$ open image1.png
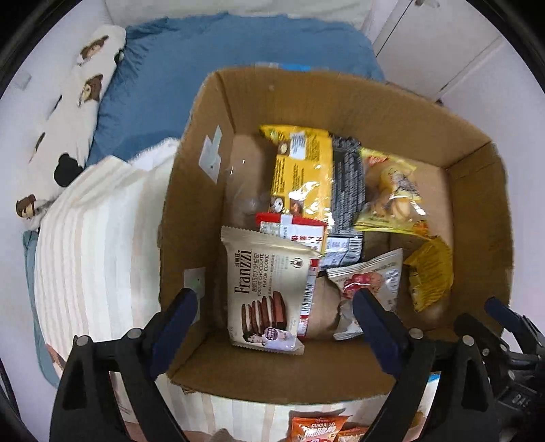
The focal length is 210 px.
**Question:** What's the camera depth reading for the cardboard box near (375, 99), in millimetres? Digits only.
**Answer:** 154

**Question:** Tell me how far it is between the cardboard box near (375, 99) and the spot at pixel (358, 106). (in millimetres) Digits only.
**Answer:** 20

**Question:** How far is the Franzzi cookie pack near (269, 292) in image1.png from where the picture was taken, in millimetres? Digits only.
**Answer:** 162

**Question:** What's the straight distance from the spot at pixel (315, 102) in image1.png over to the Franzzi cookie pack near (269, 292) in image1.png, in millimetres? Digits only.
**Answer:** 179

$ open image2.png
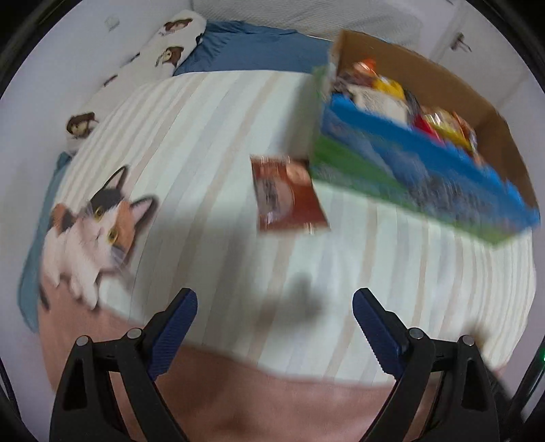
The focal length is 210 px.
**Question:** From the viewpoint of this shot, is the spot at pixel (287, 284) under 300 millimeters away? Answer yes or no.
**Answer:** yes

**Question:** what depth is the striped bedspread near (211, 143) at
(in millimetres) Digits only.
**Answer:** 207

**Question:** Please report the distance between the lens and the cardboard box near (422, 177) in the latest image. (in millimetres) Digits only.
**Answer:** 152

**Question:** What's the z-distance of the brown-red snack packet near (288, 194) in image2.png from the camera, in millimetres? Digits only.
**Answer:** 201

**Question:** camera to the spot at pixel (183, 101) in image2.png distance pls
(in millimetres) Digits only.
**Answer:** 220

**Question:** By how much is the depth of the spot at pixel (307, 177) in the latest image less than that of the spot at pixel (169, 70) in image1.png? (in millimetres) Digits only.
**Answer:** 381

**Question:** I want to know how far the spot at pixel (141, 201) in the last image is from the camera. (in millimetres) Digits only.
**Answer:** 177

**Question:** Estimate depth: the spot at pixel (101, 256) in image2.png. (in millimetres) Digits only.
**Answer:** 153

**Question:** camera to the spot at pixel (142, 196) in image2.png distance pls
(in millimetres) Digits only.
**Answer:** 180

